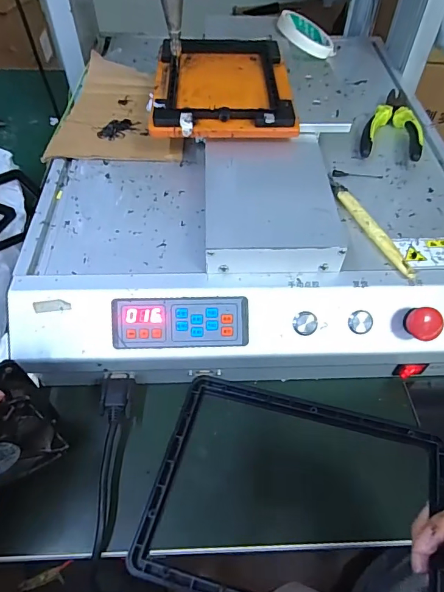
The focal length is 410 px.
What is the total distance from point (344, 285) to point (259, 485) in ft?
0.671

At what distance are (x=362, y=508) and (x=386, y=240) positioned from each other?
0.796ft

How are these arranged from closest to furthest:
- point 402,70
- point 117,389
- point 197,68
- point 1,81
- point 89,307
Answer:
1. point 89,307
2. point 117,389
3. point 197,68
4. point 402,70
5. point 1,81

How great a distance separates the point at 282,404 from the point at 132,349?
0.151m

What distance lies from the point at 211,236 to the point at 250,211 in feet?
0.157

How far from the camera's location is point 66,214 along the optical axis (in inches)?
16.29

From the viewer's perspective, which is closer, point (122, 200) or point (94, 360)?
point (94, 360)

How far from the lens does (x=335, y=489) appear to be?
0.370 meters

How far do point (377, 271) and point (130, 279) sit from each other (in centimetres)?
22.1

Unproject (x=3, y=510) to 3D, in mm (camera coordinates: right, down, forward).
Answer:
(-192, 188, 359)

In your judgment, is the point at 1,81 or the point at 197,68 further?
the point at 1,81

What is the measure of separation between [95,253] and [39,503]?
0.752 feet

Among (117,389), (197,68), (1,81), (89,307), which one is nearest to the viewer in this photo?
(89,307)

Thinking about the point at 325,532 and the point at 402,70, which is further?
the point at 402,70

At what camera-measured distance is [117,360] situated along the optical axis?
0.361 m

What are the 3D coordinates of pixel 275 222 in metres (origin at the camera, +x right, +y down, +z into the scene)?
(0.047, -0.065, 0.365)

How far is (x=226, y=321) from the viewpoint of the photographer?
0.356 meters

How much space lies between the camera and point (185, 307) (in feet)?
1.166

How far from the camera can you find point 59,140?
0.486 meters

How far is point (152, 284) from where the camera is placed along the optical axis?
36.1 centimetres

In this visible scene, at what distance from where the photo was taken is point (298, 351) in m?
0.361

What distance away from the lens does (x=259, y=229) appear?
36.1cm

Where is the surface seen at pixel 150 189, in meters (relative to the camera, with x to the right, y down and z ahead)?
(-0.075, -0.112, 0.439)
